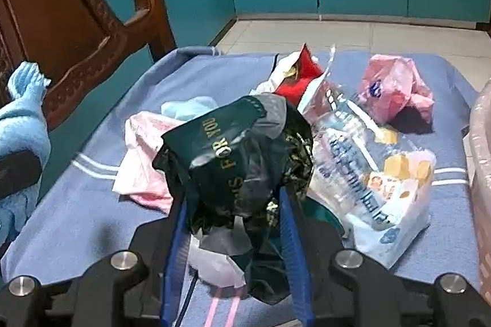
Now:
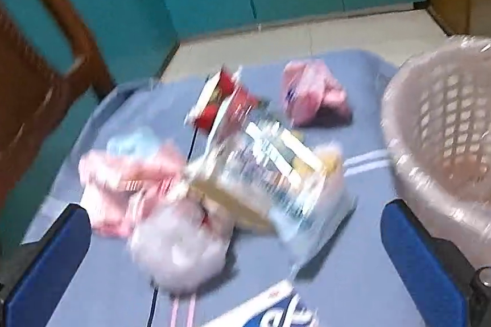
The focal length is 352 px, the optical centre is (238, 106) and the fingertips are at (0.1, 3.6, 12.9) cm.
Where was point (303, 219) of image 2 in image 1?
[390, 228]
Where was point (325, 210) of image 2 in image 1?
[409, 222]
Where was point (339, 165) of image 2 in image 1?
[430, 176]
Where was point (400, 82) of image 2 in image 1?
[490, 97]
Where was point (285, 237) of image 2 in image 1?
[362, 247]
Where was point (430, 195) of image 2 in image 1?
out of view
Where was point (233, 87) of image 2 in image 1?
[317, 69]
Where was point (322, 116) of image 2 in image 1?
[400, 118]
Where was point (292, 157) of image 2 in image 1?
[385, 157]
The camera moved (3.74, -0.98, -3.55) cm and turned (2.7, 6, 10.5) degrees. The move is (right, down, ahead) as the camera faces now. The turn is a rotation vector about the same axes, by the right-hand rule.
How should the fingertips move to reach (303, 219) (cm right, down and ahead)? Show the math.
Match in image 1: (390, 228)
Lens distortion: too large to triangulate
Depth by eye ~ 22.5 cm
Right of the camera ~ 4.4 cm
Down from the camera ~ 7.6 cm
From the fingertips = (right, down, depth) - fingertips = (4.4, 7.6, 22.5) - (0.1, 3.6, 12.9) = (4.3, 4.0, 9.6) cm
Between the fingers? no
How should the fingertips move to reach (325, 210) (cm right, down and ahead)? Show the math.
Match in image 1: (409, 222)
Lens distortion: too large to triangulate
Depth by eye ~ 23.6 cm
Right of the camera ~ 6.1 cm
Down from the camera ~ 7.3 cm
From the fingertips = (right, down, depth) - fingertips = (6.1, 7.3, 23.6) - (0.1, 3.6, 12.9) = (6.0, 3.7, 10.7) cm
Between the fingers? no
